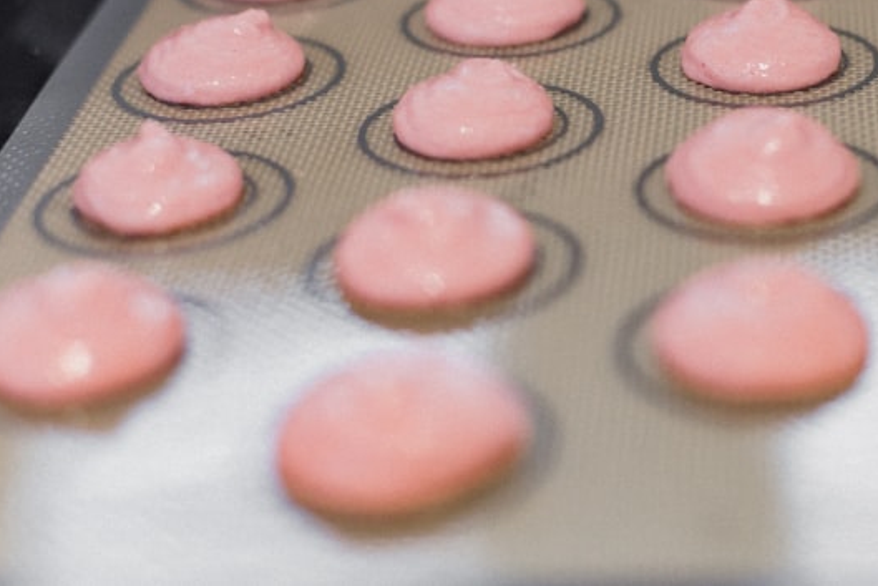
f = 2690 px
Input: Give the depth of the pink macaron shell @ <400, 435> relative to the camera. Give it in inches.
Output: 15.5
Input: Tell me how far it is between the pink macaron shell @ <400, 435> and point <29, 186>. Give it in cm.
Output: 11.3
